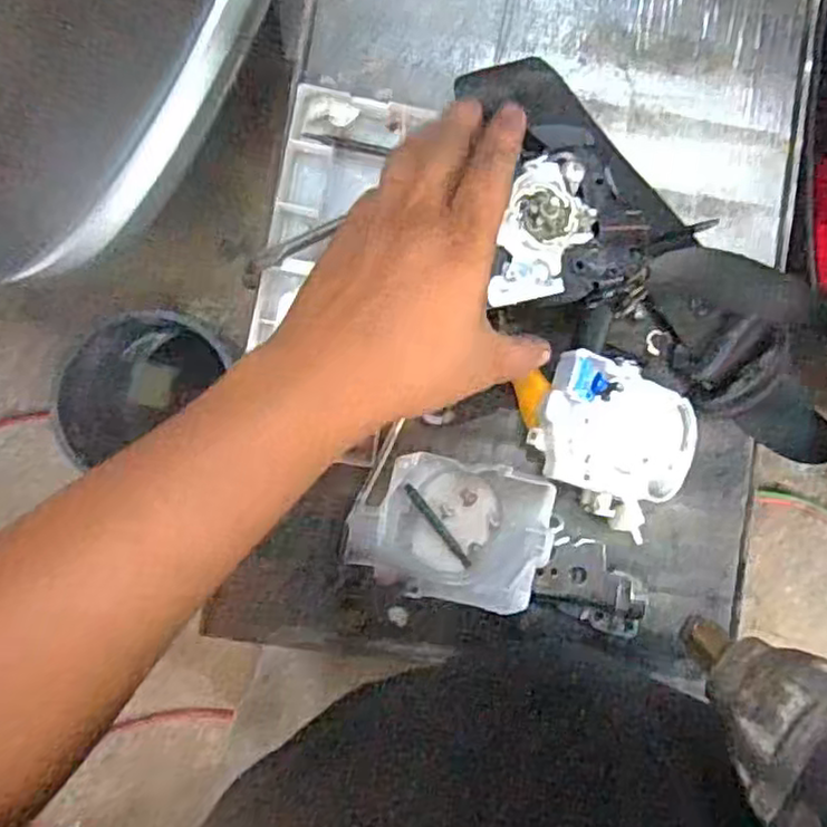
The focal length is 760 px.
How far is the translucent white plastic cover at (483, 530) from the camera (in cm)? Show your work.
Opposite edges: (352, 508), (550, 550)
Actual size ≈ 12.2 cm
Size in the image = √((550 − 352)² + (550 − 508)²) = 202 px
Distance from the camera = focal length × actual size / size in the image = 760 × 12.2 / 202 = 45.9 cm
